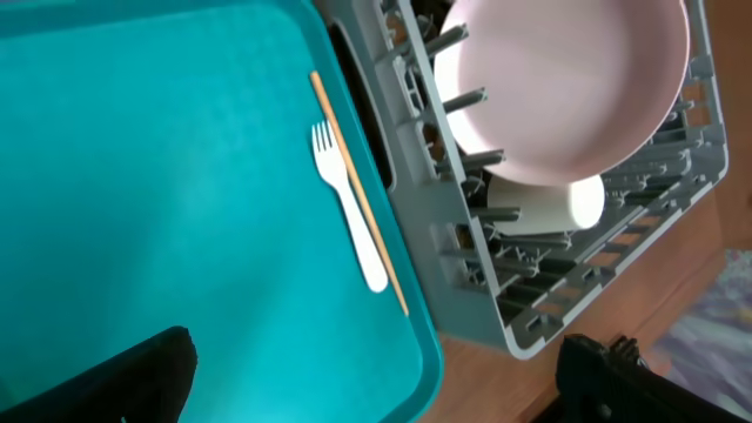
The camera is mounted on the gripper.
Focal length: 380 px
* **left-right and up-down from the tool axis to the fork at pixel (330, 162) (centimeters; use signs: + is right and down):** (-4, 3)
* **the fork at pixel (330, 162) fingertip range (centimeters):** 25
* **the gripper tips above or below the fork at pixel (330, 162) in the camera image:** below
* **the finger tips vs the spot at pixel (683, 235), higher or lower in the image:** lower
